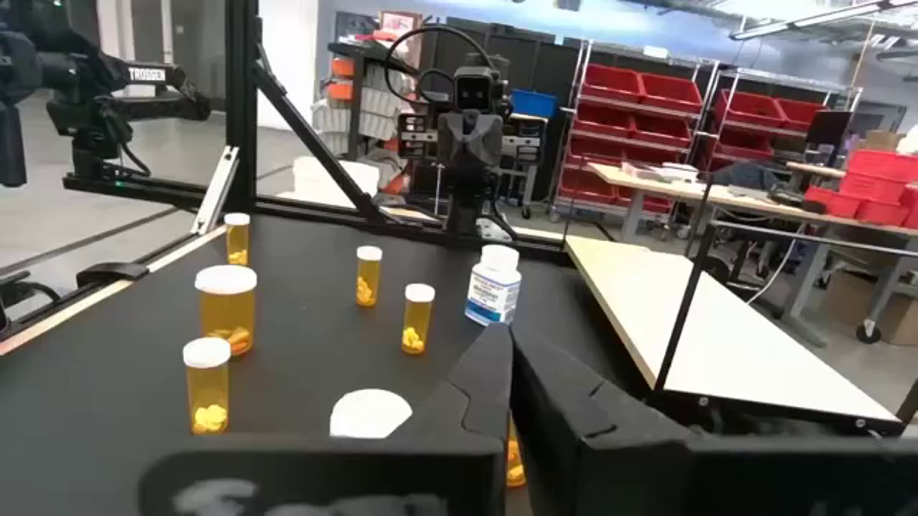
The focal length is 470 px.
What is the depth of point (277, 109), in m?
0.69
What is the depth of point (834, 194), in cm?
248.1
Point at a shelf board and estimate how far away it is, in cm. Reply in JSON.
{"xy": [639, 108], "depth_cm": 409.7}
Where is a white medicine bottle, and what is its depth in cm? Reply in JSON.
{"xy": [489, 303], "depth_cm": 49.8}
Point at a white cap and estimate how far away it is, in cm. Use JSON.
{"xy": [205, 351], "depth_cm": 29.3}
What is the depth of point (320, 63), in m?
4.41
